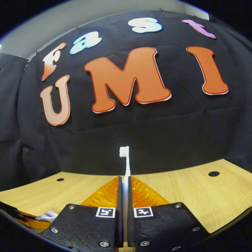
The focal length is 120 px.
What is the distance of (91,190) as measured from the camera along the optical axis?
1.451ft

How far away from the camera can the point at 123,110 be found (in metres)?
0.501

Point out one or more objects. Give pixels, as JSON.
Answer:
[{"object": "toothbrush", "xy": [128, 165]}]

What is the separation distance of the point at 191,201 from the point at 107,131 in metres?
0.499

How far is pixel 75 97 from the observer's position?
534 millimetres

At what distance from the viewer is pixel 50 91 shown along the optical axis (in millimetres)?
563

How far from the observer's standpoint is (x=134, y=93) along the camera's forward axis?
468 millimetres

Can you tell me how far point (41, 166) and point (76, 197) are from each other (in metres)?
0.499

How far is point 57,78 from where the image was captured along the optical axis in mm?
534

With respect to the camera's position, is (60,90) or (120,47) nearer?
(120,47)

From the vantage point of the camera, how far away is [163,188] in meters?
0.383

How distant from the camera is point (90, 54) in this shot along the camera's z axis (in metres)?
0.461

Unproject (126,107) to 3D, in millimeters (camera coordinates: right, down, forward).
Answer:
(3, -93, 495)

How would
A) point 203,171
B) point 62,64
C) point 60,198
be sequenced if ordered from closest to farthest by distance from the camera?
point 60,198
point 203,171
point 62,64

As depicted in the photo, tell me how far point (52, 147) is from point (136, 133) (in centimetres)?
61.4

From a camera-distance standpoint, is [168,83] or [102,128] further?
[102,128]

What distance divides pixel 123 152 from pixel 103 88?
395 millimetres

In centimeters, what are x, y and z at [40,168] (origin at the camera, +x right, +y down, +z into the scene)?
(-65.8, 36.6, 61.6)
